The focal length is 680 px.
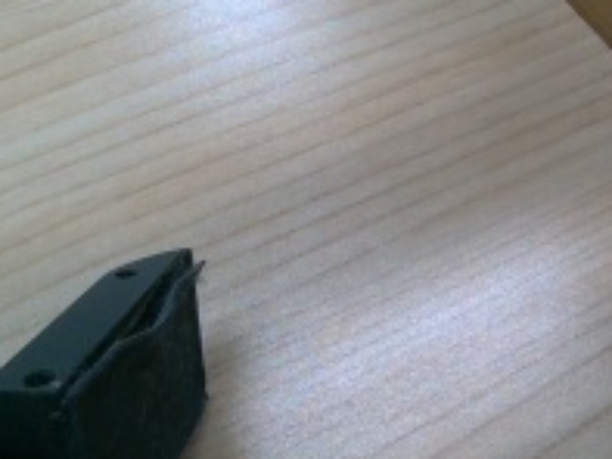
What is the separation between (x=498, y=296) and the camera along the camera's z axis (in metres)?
0.11

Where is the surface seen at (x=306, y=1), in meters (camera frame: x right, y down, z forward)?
(0.001, -0.048, 0.148)

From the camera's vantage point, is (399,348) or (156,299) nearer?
(156,299)

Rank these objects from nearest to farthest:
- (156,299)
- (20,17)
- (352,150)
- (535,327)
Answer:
(156,299) → (535,327) → (352,150) → (20,17)

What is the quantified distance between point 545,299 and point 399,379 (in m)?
0.03

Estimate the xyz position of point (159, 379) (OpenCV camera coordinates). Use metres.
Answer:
(-0.017, 0.018, 0.080)

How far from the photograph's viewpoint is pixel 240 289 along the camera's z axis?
0.374 ft

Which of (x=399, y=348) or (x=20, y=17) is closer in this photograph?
(x=399, y=348)

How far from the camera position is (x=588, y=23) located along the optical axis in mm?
138

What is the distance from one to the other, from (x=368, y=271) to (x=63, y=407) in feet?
0.20

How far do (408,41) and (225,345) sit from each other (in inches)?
2.88

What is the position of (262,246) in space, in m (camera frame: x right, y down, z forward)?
(-0.007, 0.003, 0.118)

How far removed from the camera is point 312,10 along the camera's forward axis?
14.6cm

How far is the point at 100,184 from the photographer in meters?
0.13

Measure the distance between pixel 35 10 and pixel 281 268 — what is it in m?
0.08

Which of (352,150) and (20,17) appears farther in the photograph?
(20,17)

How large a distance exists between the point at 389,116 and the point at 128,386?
77 millimetres

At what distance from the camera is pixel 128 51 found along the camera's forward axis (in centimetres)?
14.4

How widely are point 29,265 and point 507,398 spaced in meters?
0.08

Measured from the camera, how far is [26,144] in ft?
0.44

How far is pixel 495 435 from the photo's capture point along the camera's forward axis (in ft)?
0.32

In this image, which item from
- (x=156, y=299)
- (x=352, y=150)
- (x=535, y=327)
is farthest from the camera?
(x=352, y=150)

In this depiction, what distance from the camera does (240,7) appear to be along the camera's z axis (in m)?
0.15
